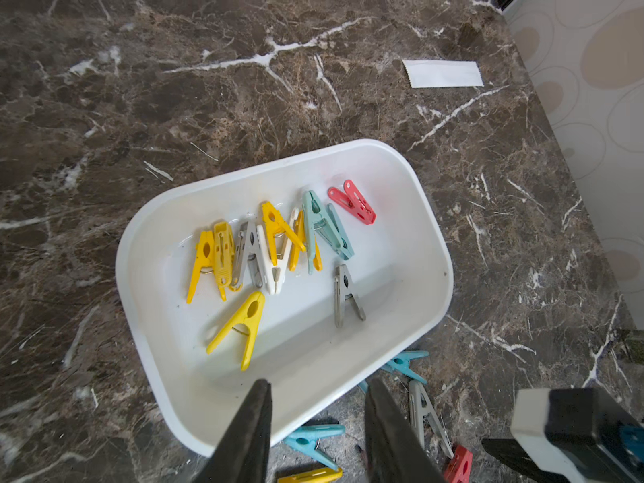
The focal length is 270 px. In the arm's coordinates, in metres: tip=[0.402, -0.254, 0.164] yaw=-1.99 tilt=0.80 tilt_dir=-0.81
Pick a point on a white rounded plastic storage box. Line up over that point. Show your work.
White rounded plastic storage box: at (311, 358)
Going straight down, the gripper lands at: (255, 351)
Offset right in the image ≈ 0.052 m
Offset up in the image ≈ -0.008 m
Image right, in the arm's axes = (cos(yaw), sin(yaw)) = (cos(-1.99), sin(-1.99)) = (-0.407, -0.913)
Image up, in the arm's axes = (-sin(yaw), cos(yaw)) = (0.913, -0.407)
Move = offset right × image right + offset up × image up = 0.052 × (-0.407, -0.913) + (-0.008) × (0.913, -0.407) = (-0.028, -0.044) m
New position = tip + move = (0.402, -0.254) + (-0.028, -0.044) = (0.374, -0.298) m
Distance to move = √((-0.028)² + (-0.044)²) = 0.052 m
Lined up to begin with (within 0.02 m)? 0.052 ≥ 0.02, so no
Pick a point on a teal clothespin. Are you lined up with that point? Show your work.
Teal clothespin: at (303, 440)
Going straight down, the gripper lands at: (255, 351)
Offset right in the image ≈ 0.046 m
Offset up in the image ≈ -0.069 m
Image right, in the arm's axes = (cos(yaw), sin(yaw)) = (cos(-1.99), sin(-1.99)) = (-0.407, -0.913)
Image up, in the arm's axes = (-sin(yaw), cos(yaw)) = (0.913, -0.407)
Move = offset right × image right + offset up × image up = 0.046 × (-0.407, -0.913) + (-0.069) × (0.913, -0.407) = (-0.082, -0.014) m
New position = tip + move = (0.402, -0.254) + (-0.082, -0.014) = (0.320, -0.268) m
Distance to move = √((-0.082)² + (-0.014)²) = 0.083 m
Lined up (within 0.02 m)? 0.083 ≥ 0.02, so no
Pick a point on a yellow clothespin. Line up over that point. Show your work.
Yellow clothespin: at (247, 316)
Going straight down, the gripper lands at: (255, 351)
Offset right in the image ≈ -0.008 m
Offset up in the image ≈ 0.026 m
Image right, in the arm's axes = (cos(yaw), sin(yaw)) = (cos(-1.99), sin(-1.99)) = (-0.407, -0.913)
Image up, in the arm's axes = (-sin(yaw), cos(yaw)) = (0.913, -0.407)
Move = offset right × image right + offset up × image up = -0.008 × (-0.407, -0.913) + 0.026 × (0.913, -0.407) = (0.027, -0.003) m
New position = tip + move = (0.402, -0.254) + (0.027, -0.003) = (0.429, -0.257) m
Distance to move = √(0.027² + (-0.003)²) = 0.027 m
Lined up to begin with (within 0.02 m)? 0.027 ≥ 0.02, so no
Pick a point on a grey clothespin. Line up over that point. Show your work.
Grey clothespin: at (343, 284)
Going straight down, the gripper lands at: (255, 351)
Offset right in the image ≈ 0.081 m
Offset up in the image ≈ 0.054 m
Image right, in the arm's axes = (cos(yaw), sin(yaw)) = (cos(-1.99), sin(-1.99)) = (-0.407, -0.913)
Image up, in the arm's axes = (-sin(yaw), cos(yaw)) = (0.913, -0.407)
Move = offset right × image right + offset up × image up = 0.081 × (-0.407, -0.913) + 0.054 × (0.913, -0.407) = (0.016, -0.096) m
New position = tip + move = (0.402, -0.254) + (0.016, -0.096) = (0.418, -0.350) m
Distance to move = √(0.016² + (-0.096)²) = 0.097 m
Lined up to begin with (within 0.02 m)? 0.097 ≥ 0.02, so no
